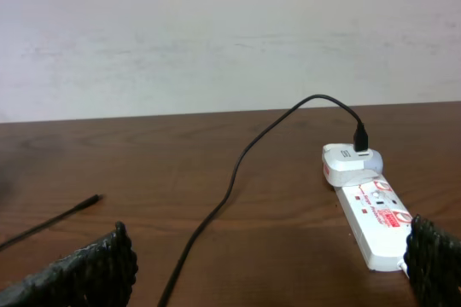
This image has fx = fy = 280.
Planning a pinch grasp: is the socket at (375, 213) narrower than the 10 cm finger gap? yes
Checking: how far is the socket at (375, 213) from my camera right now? ~29.9 cm
